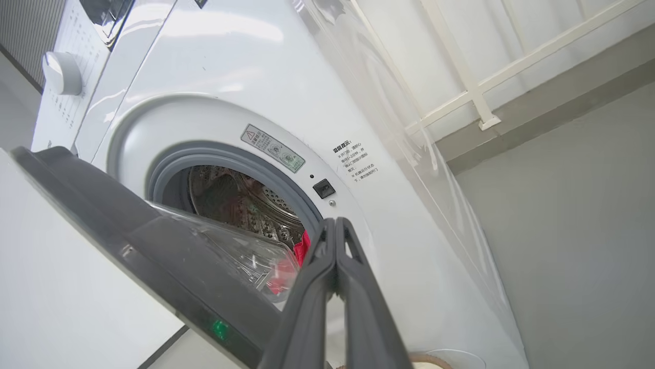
Query: What is the true 3D distance from the grey gasket at (169, 169) to the washing machine at (230, 66) in centimetres?
Result: 20.1 cm
Query: How far away from the viewer does the grey gasket at (169, 169) sit in centimetres?
Result: 37.1 cm
Query: Can you tell me whether the washing machine at (230, 66) or point (88, 71) is closer to the camera?
Result: The washing machine at (230, 66)
Query: So how far away from us is point (551, 151) in this picture in centimetres?
Result: 77.2 cm
Query: Find the depth of point (468, 274). Give it in centimetres.
Result: 31.1 cm
Query: Which would the camera see as farther away: point (597, 260) or point (191, 64)?
Result: Point (597, 260)
